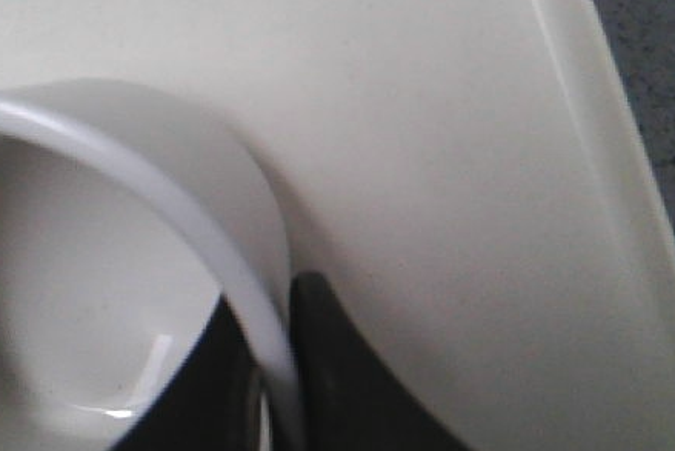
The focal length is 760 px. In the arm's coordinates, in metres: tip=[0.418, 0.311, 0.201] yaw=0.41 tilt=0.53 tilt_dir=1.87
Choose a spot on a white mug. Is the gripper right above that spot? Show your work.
White mug: pixel (8, 262)
Spot straight below the gripper: (266, 305)
Error right in the picture ~ -0.059 m
Error up in the picture ~ 0.013 m
Picture right, in the arm's axes = (cos(yaw), sin(yaw)) = (cos(0.41), sin(0.41)) = (0.917, 0.399)
Picture up, in the arm's axes = (-sin(yaw), cos(yaw)) = (-0.399, 0.917)
Move = error right * picture right + error up * picture up = -0.059 * (0.917, 0.399) + 0.013 * (-0.399, 0.917) = (-0.059, -0.012) m
Target = tip + move = (0.418, 0.311) + (-0.059, -0.012) = (0.359, 0.299) m
Distance to move = sqrt((-0.059)**2 + (-0.012)**2) = 0.060 m
Lined up (within 0.02 m)? 0.060 >= 0.02, so no
